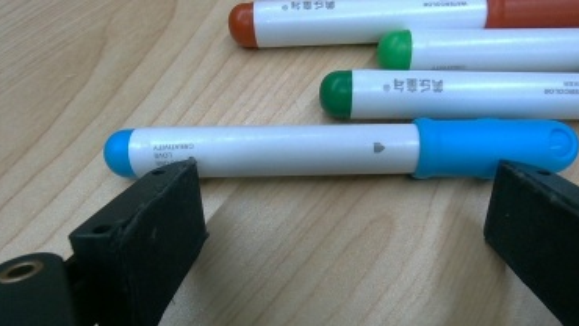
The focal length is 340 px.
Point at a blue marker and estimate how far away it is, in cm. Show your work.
Pixel: (427, 148)
Edges: (105, 148), (578, 148)
Span in pixels = 578 − 105 = 473 px
Real span ≈ 13.3 cm
Depth = focal length × real span ÷ span in pixels = 340 × 13.3 ÷ 473 = 9.6 cm
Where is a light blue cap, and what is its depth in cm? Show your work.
Pixel: (465, 144)
Edges: (420, 148), (578, 148)
Span in pixels = 578 − 420 = 158 px
Real span ≈ 4.5 cm
Depth = focal length × real span ÷ span in pixels = 340 × 4.5 ÷ 158 = 9.7 cm
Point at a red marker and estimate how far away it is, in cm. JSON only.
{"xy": [268, 24], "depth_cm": 11.6}
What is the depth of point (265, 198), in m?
0.103
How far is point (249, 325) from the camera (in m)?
0.089
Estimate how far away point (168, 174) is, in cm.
7.6
